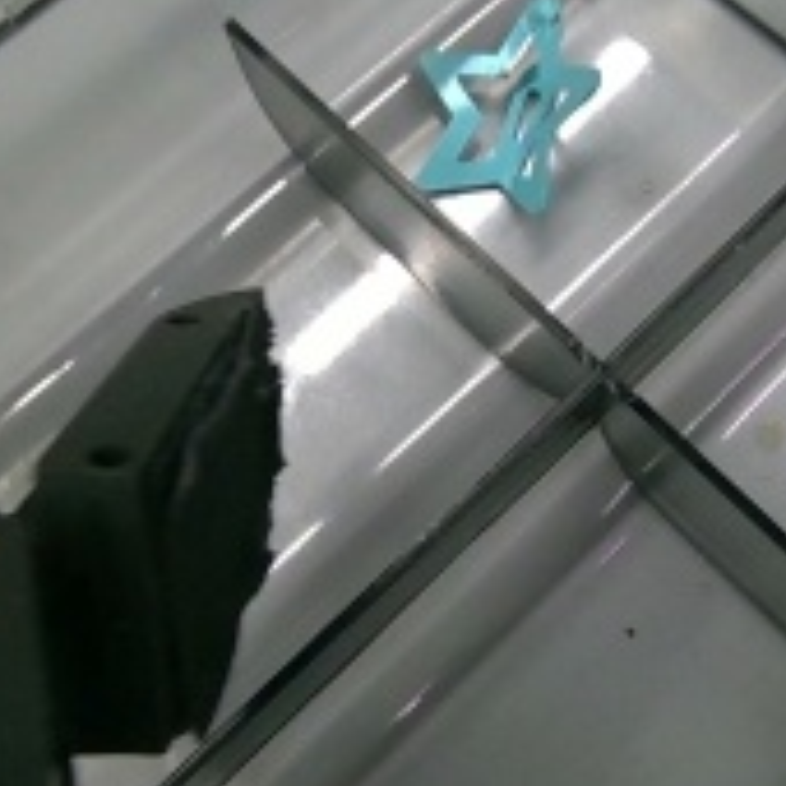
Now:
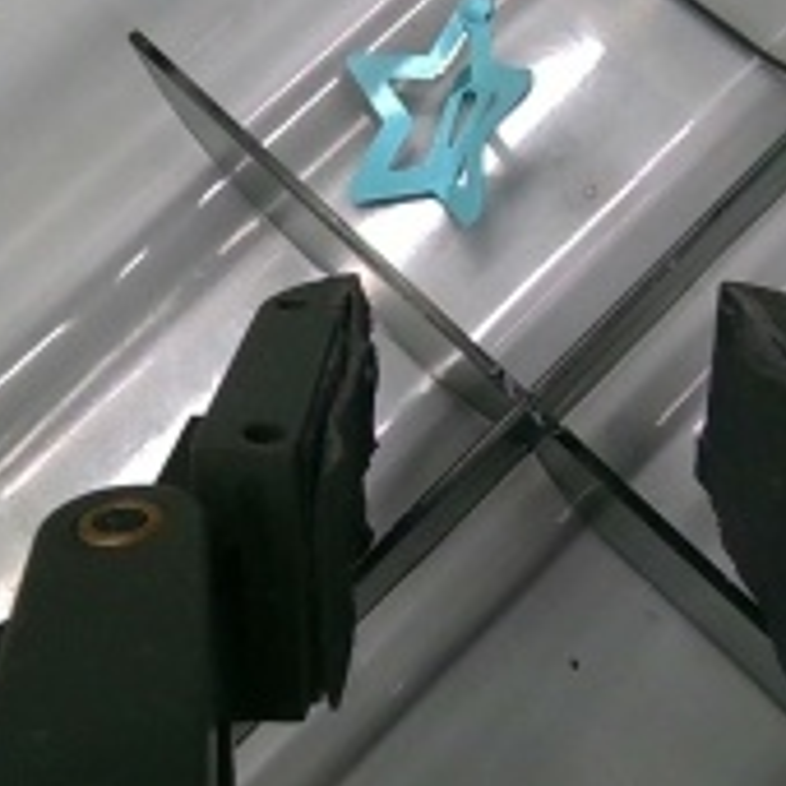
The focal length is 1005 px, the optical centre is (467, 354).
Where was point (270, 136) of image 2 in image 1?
[351, 121]
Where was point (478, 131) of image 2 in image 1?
[543, 127]
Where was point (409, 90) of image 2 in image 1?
[476, 86]
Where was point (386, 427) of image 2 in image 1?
[455, 400]
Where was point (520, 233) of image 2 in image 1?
[580, 224]
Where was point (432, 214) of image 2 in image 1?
[495, 205]
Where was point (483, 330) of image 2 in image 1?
[545, 313]
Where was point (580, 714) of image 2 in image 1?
[637, 677]
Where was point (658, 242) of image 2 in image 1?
[713, 235]
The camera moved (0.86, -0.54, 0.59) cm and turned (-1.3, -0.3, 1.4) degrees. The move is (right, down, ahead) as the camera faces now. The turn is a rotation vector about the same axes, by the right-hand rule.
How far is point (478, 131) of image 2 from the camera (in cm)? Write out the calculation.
In image 1: (543, 127)
Lens distortion: small
Without the rotation = (543, 127) rotated by (1.3, 0.3, -1.4) degrees = (543, 101)
Parallax in x = 543 - 478 = 65 px
Pixels from centre = 543 - 467 = 76 px
Depth = (focal length * move right - pixels from centre * move ahead) / parallax = (1005 * 0.86 - 76 * 0.59) / 65 = (864.3 - 44.84) / 65 = 819.46 / 65 = 12.6 cm
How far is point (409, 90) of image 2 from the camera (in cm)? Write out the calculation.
In image 1: (476, 86)
Lens distortion: small
Without the rotation = (476, 86) rotated by (1.3, 0.3, -1.4) degrees = (474, 61)
Parallax in x = 474 - 409 = 65 px
Pixels from centre = 474 - 467 = 7 px
Depth = (focal length * move right - pixels from centre * move ahead) / parallax = (1005 * 0.86 - 7 * 0.59) / 65 = (864.3 - 4.13) / 65 = 860.17 / 65 = 13.2 cm
